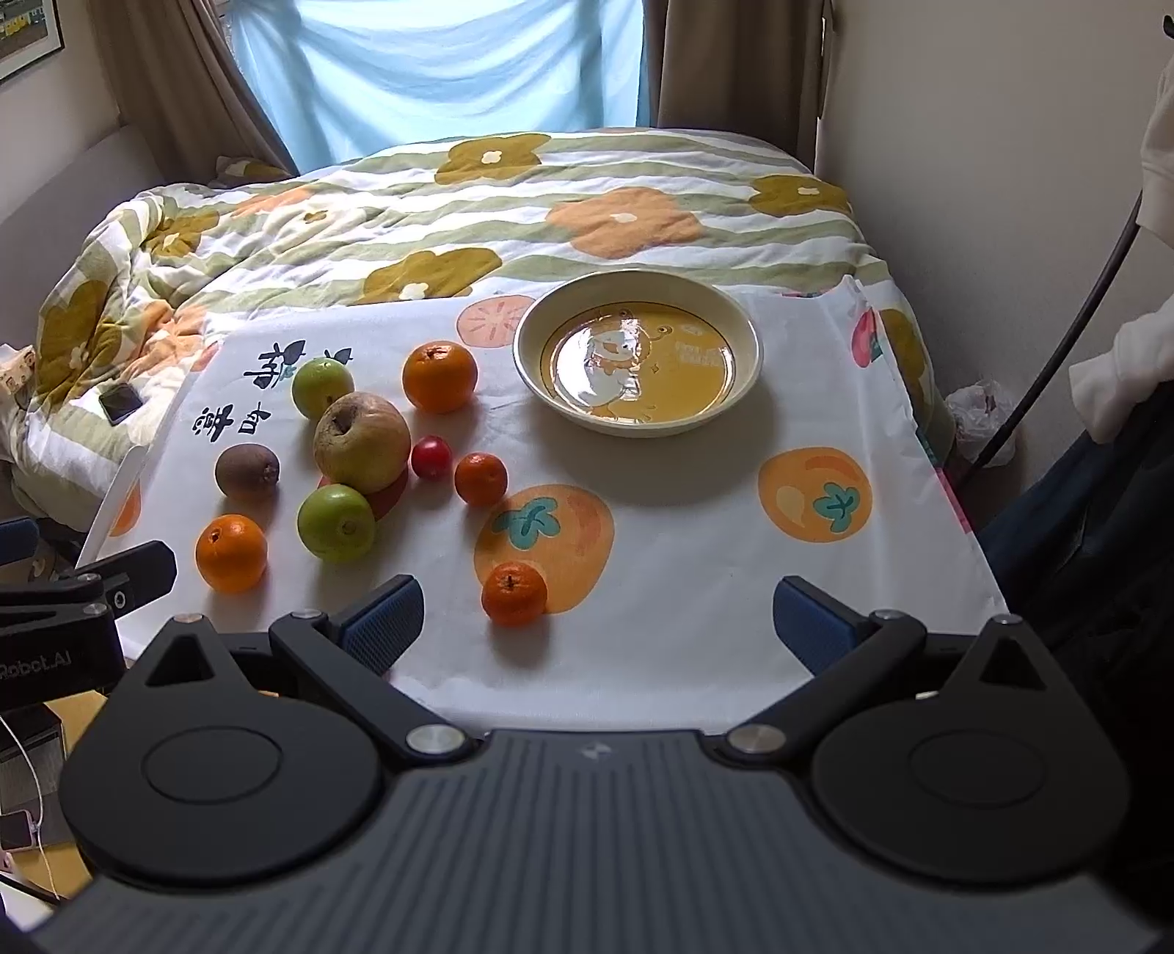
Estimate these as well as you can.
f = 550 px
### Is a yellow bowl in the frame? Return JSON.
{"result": true}

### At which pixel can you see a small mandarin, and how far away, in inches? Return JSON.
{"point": [515, 591], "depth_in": 12}

